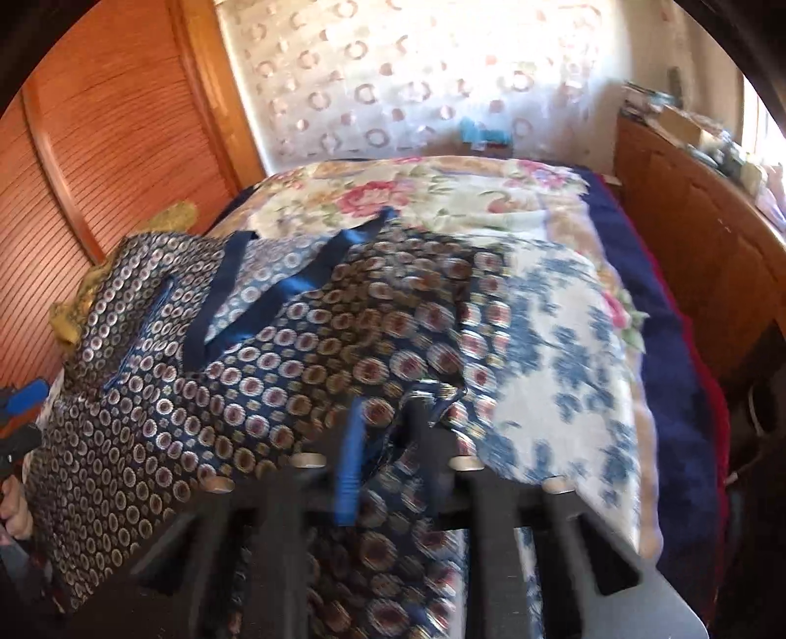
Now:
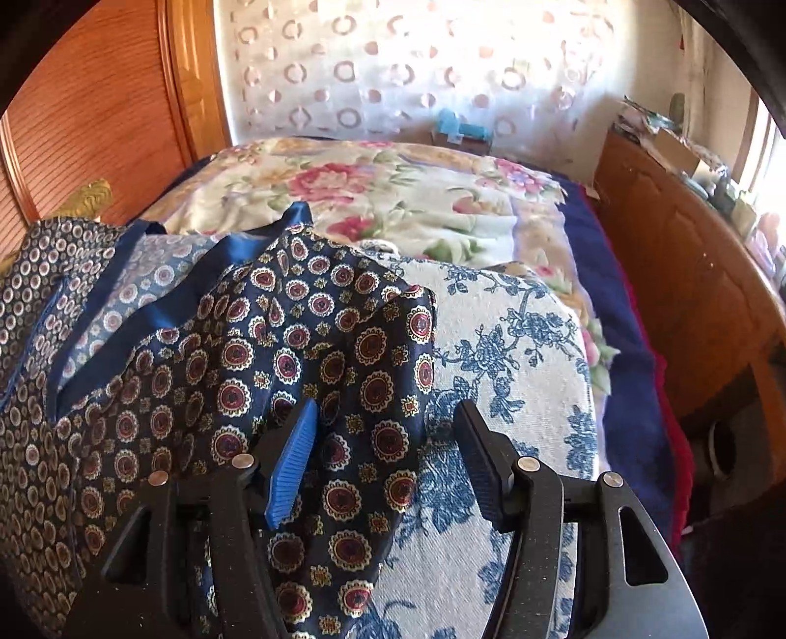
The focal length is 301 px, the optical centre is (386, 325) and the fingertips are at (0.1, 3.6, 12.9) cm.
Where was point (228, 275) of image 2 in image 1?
[353, 250]
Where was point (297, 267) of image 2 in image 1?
[399, 244]
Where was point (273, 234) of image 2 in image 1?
[374, 227]
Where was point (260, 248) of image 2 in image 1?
[371, 234]
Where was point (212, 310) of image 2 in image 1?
[348, 271]
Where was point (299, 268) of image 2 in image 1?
[401, 245]
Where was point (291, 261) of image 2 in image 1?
[394, 240]
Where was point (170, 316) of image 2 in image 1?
[310, 282]
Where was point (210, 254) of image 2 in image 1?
[331, 242]
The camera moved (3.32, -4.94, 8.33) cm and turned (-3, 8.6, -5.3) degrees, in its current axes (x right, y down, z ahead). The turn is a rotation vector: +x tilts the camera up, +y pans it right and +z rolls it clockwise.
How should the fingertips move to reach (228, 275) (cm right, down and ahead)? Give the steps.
Match in image 1: (353, 250)
Lens distortion: too large to triangulate
Depth by eye ≈ 14.5 cm
Right of the camera ≈ -8.6 cm
Down from the camera ≈ -2.7 cm
From the fingertips = (right, down, depth) − fingertips = (-8.6, -2.7, 14.5) − (0.1, 3.6, 12.9) = (-8.7, -6.3, 1.6) cm
Would closing now pinch that exact spot? no
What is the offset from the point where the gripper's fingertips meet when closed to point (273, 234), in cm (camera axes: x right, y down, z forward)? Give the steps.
Match in image 1: (374, 227)
Lens distortion: too large to triangulate
Depth by eye ≈ 17.7 cm
Right of the camera ≈ -7.2 cm
Down from the camera ≈ -5.8 cm
From the fingertips = (right, down, depth) − fingertips = (-7.2, -5.8, 17.7) − (0.1, 3.6, 12.9) = (-7.3, -9.4, 4.8) cm
Would closing now pinch that exact spot? no
